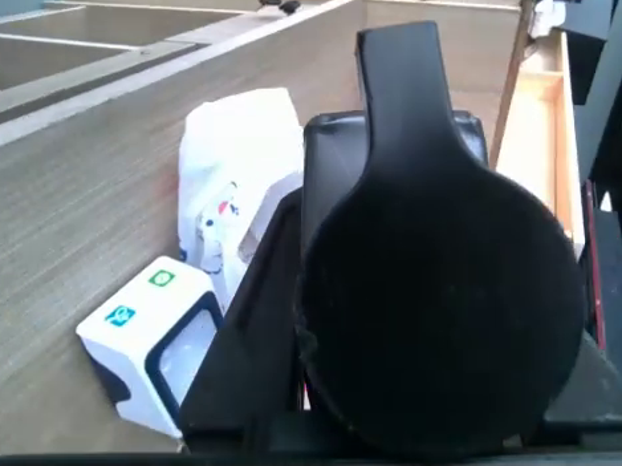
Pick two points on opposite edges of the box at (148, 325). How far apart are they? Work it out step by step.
Physical size ≈ 13.3 cm
Edges: (118, 411), (172, 259)
Apparent size = √((172 - 118)² + (411 - 259)²) = 161 px
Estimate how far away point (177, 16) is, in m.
0.799
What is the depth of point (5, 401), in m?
0.271
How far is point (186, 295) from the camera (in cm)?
33.5
